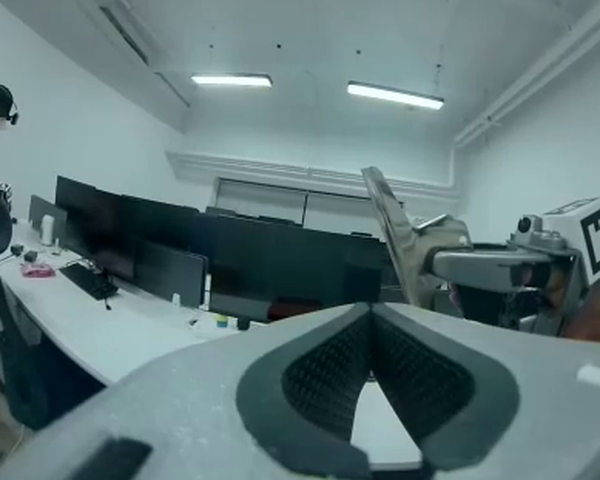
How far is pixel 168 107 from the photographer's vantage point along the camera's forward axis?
378.2 centimetres

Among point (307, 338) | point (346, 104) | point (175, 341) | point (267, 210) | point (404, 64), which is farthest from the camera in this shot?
point (267, 210)

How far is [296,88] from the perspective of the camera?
131.25 inches

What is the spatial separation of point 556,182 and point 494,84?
1675mm

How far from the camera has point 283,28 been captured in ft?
7.185

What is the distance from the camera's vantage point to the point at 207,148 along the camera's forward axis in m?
4.132

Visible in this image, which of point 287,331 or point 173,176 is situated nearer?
point 287,331

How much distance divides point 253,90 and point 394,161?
9.269ft

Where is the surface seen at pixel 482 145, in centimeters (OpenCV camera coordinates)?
(276.4, -140.0, 264.9)

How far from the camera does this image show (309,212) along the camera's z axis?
419.0 centimetres

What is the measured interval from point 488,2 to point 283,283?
2.861 meters

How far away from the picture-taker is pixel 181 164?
14.486ft

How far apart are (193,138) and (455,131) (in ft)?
15.950

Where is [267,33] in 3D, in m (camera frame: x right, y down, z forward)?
(-0.586, -2.534, 2.316)

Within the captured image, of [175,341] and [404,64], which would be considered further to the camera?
[404,64]

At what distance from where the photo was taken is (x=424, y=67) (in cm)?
213.6

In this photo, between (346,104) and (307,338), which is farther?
(346,104)

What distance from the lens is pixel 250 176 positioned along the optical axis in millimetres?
4025

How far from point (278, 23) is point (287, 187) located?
262.3cm

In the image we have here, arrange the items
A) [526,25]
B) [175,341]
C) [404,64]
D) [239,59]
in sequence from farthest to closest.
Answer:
1. [239,59]
2. [404,64]
3. [526,25]
4. [175,341]

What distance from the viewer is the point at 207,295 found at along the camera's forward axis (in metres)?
1.350

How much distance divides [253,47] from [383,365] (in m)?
3.731

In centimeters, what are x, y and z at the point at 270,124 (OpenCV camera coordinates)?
(-58.9, -197.3, 382.4)
